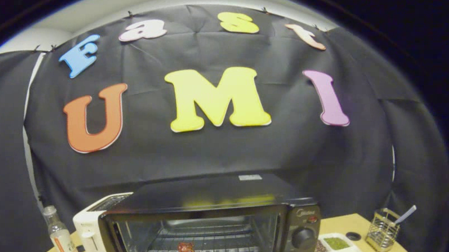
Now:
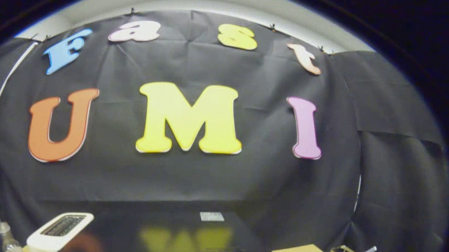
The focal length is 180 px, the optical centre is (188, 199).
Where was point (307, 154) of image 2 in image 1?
[335, 121]
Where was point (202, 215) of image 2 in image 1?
[240, 177]
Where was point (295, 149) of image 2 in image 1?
[323, 117]
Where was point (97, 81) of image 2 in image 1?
[123, 77]
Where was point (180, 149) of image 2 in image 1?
[212, 125]
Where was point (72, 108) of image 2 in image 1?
[104, 102]
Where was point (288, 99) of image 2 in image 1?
[304, 73]
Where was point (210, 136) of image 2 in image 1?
[239, 111]
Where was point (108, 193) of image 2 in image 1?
[150, 173]
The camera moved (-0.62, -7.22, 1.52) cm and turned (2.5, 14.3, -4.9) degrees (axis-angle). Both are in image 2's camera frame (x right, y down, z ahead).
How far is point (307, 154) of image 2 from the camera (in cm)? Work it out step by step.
Same point in image 1: (335, 121)
Lens distortion: too large to triangulate
Depth ≈ 57.1 cm
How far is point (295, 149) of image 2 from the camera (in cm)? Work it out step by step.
Same point in image 1: (323, 117)
Lens distortion: too large to triangulate
Depth ≈ 57.0 cm
